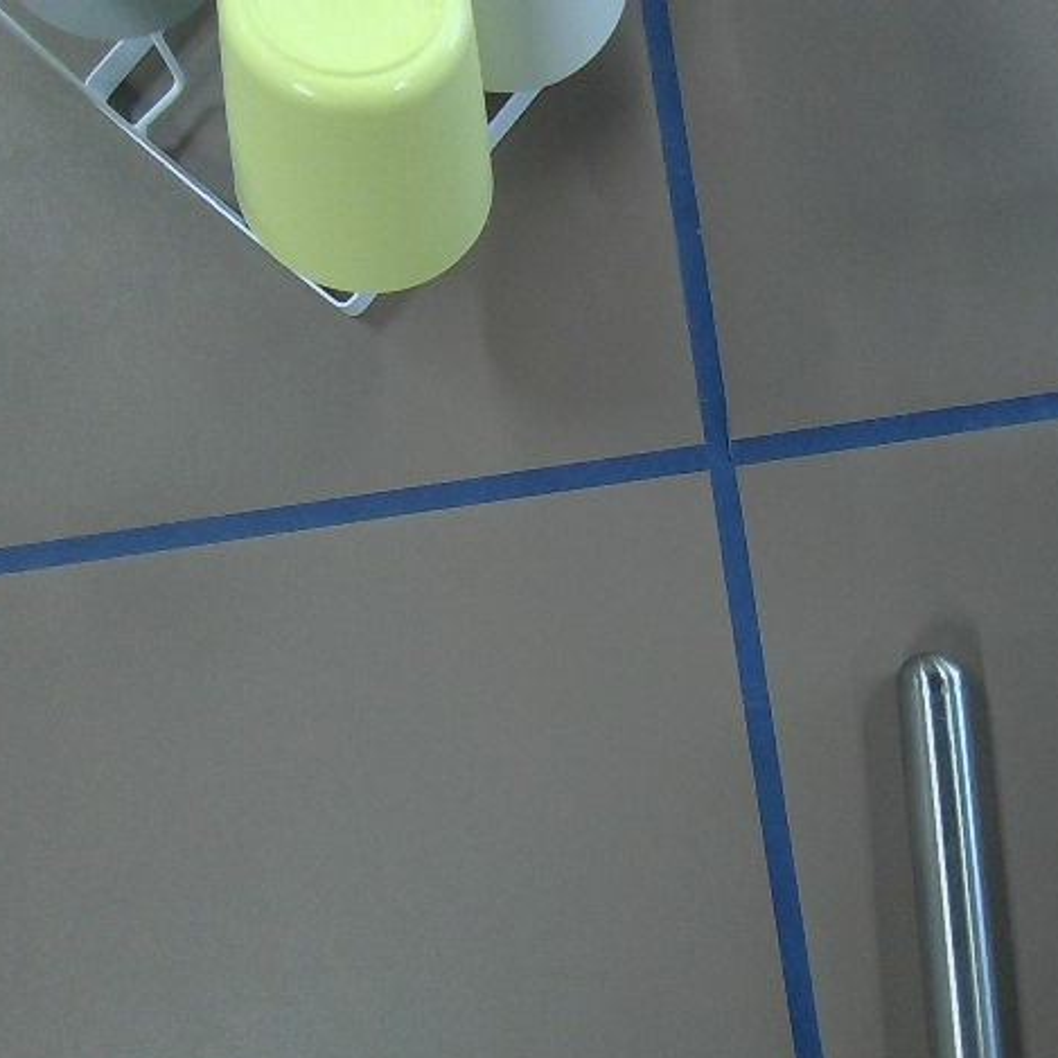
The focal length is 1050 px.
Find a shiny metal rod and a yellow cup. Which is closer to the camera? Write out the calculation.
Shiny metal rod: pixel (941, 761), depth ≈ 36.7 cm
Yellow cup: pixel (355, 95), depth ≈ 23.7 cm
Depths: 23.7 < 36.7
Closer to the camera: yellow cup
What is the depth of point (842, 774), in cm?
38.4
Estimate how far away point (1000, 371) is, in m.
0.385
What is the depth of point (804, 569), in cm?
38.6
